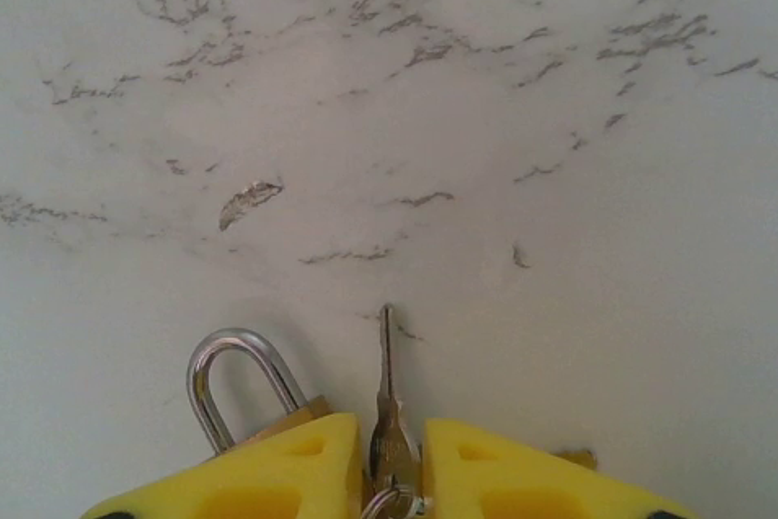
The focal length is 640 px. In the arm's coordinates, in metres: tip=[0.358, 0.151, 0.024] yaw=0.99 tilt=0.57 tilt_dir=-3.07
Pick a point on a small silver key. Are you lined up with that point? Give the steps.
Small silver key: at (389, 400)
Spot straight below the gripper: (410, 431)
Offset right in the image ~ -0.004 m
Offset up in the image ~ 0.004 m
Image right, in the arm's axes = (cos(yaw), sin(yaw)) = (cos(0.99), sin(0.99)) = (0.549, 0.836)
Image up, in the arm's axes = (-sin(yaw), cos(yaw)) = (-0.836, 0.549)
Move = offset right * image right + offset up * image up = -0.004 * (0.549, 0.836) + 0.004 * (-0.836, 0.549) = (-0.006, -0.001) m
Goal = tip + move = (0.358, 0.151) + (-0.006, -0.001) = (0.352, 0.150) m
Distance to move = sqrt((-0.006)**2 + (-0.001)**2) = 0.006 m
Lined up (within 0.02 m)? 0.006 < 0.02, so yes
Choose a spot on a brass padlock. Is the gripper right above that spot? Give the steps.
Brass padlock: at (238, 379)
Spot straight below the gripper: (410, 431)
Offset right in the image ~ -0.034 m
Offset up in the image ~ 0.004 m
Image right, in the arm's axes = (cos(yaw), sin(yaw)) = (cos(0.99), sin(0.99)) = (0.549, 0.836)
Image up, in the arm's axes = (-sin(yaw), cos(yaw)) = (-0.836, 0.549)
Move = offset right * image right + offset up * image up = -0.034 * (0.549, 0.836) + 0.004 * (-0.836, 0.549) = (-0.022, -0.026) m
Goal = tip + move = (0.358, 0.151) + (-0.022, -0.026) = (0.336, 0.125) m
Distance to move = sqrt((-0.022)**2 + (-0.026)**2) = 0.034 m
Lined up (within 0.02 m)? 0.034 >= 0.02, so no
